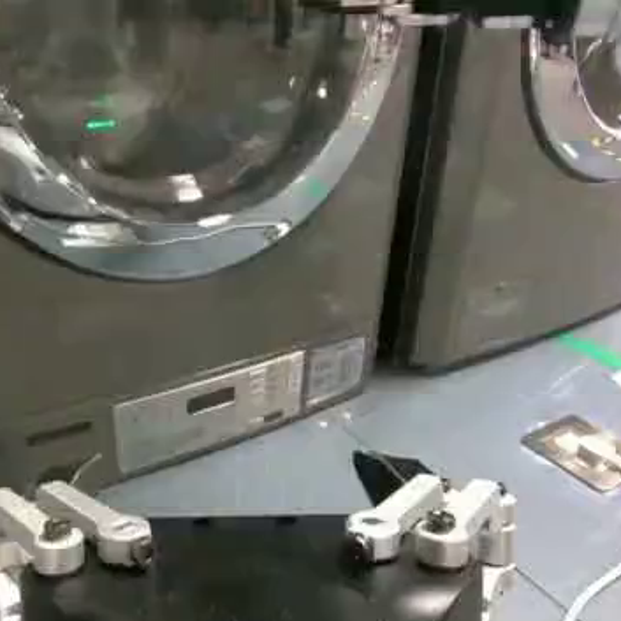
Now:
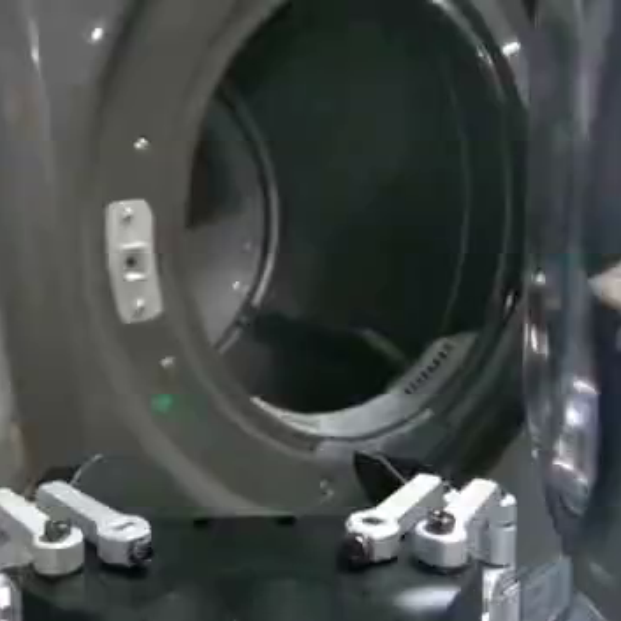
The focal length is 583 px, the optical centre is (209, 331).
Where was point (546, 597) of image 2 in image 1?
[336, 371]
